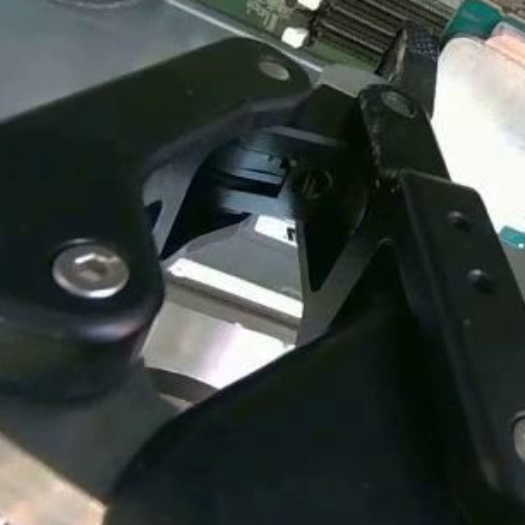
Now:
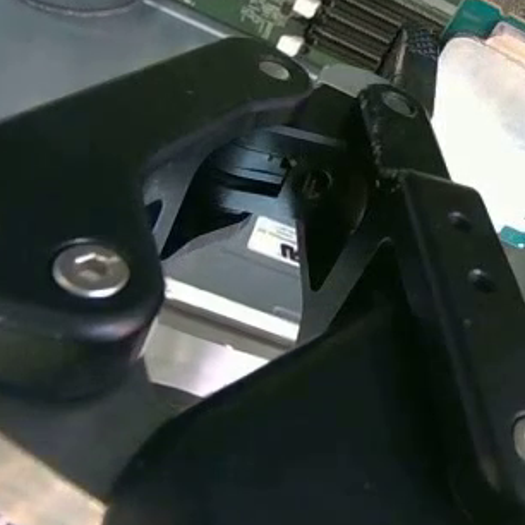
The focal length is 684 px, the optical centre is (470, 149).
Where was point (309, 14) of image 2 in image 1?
[314, 6]
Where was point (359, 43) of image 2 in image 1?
[362, 35]
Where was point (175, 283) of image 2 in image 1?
[185, 262]
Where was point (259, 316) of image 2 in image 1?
[268, 294]
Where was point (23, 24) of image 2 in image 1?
[35, 15]
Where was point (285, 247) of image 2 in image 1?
[291, 231]
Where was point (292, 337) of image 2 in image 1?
[299, 315]
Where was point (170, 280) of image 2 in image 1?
[179, 261]
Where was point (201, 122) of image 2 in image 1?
on the gripper
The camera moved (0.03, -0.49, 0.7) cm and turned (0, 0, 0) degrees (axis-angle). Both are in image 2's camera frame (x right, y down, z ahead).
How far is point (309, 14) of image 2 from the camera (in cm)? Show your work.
In image 1: (314, 6)
Lens distortion: small
Corrected for the turn = (314, 6) rotated by (0, 0, 0) degrees = (314, 6)
Shift in y = 6 - 14 = -8 px, too small to triangulate
Depth by eye ≈ 28.1 cm
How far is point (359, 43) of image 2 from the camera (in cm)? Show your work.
In image 1: (362, 35)
Lens distortion: small
Corrected for the turn = (362, 35) rotated by (0, 0, 0) degrees = (362, 35)
Shift in y = 35 - 43 = -8 px, too small to triangulate
Depth by eye ≈ 30.6 cm
